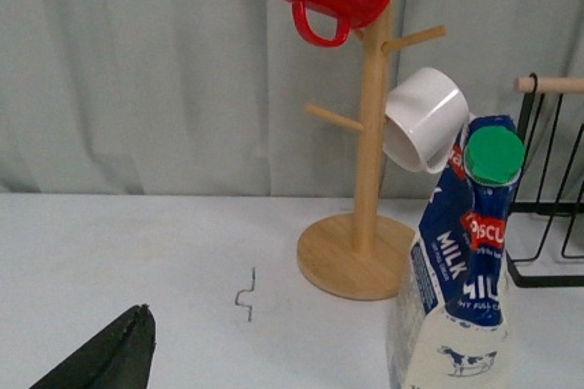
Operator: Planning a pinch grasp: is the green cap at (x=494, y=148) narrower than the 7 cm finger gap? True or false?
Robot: True
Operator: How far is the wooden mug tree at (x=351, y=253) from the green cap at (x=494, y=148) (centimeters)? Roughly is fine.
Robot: 25 cm
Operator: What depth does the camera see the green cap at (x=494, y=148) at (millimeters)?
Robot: 290 mm
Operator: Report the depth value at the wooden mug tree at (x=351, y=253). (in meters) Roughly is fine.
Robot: 0.52 m
